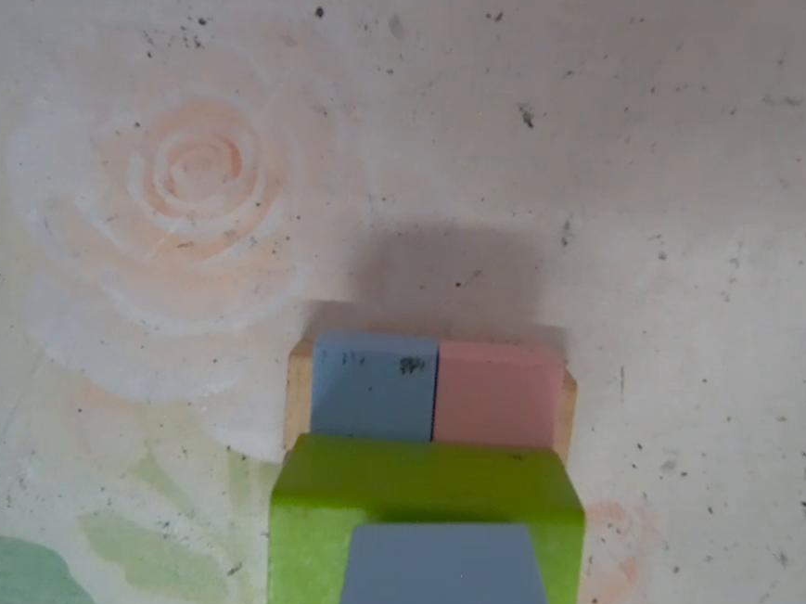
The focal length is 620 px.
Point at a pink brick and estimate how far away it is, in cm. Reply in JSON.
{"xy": [500, 390], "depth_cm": 14.5}
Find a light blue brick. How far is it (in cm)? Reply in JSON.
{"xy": [370, 385], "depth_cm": 14.4}
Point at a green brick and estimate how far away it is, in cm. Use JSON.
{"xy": [314, 547], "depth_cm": 11.8}
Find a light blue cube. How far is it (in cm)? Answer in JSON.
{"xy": [444, 598], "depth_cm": 9.1}
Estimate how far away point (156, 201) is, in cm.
16.5
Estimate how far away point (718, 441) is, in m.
0.181
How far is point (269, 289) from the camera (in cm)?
17.0
